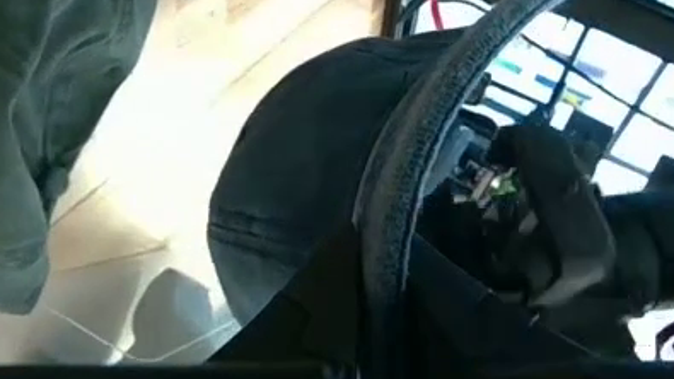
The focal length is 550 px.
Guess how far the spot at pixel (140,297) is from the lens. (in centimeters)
Roughly 48.1 centimeters
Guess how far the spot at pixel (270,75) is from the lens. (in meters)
Roughly 0.522 meters
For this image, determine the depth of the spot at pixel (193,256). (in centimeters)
Roughly 56.4 centimeters
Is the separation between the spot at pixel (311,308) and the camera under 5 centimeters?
No
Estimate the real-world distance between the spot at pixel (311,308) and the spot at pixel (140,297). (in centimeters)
Roughly 45.0 centimeters
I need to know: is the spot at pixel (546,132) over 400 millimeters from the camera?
No
